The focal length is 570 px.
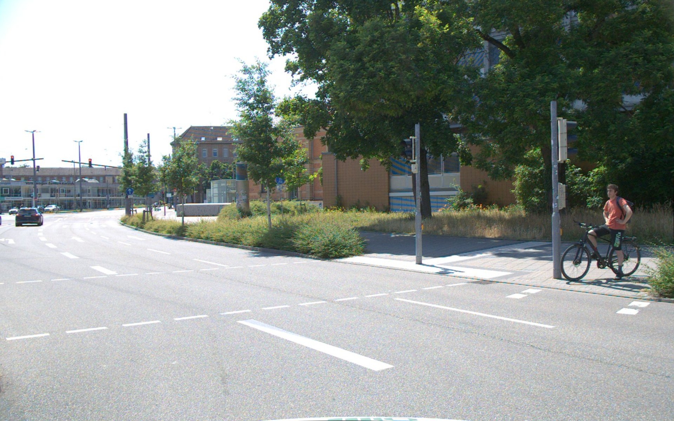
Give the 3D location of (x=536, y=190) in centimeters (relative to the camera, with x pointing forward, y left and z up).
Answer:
(3153, -1080, 88)

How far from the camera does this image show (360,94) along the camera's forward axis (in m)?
20.5

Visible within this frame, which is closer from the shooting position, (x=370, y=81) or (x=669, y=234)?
(x=669, y=234)

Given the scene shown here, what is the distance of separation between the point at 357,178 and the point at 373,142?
15950mm

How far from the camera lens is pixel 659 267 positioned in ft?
30.9

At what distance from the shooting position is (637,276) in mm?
11449

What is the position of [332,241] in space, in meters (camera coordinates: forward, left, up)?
(17.42, 0.31, -1.00)

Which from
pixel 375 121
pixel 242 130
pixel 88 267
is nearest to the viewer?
pixel 88 267

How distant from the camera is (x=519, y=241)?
18601 millimetres

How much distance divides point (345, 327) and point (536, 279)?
5.91 meters

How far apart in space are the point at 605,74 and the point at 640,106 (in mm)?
1554

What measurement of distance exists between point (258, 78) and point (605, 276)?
14.5 metres

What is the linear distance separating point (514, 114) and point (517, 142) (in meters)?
0.97

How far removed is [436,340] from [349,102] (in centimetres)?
1506

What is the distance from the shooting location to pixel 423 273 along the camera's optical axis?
521 inches

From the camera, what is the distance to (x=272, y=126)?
22.0 m

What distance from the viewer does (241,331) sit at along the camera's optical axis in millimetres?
7267

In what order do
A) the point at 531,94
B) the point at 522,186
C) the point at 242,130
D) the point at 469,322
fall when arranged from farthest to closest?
the point at 522,186 → the point at 242,130 → the point at 531,94 → the point at 469,322

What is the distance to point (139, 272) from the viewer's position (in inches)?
554

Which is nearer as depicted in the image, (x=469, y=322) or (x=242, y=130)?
(x=469, y=322)

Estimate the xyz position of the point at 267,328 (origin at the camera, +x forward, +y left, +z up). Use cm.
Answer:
(737, 98, -150)

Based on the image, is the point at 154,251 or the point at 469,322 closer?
the point at 469,322

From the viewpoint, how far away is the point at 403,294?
397 inches
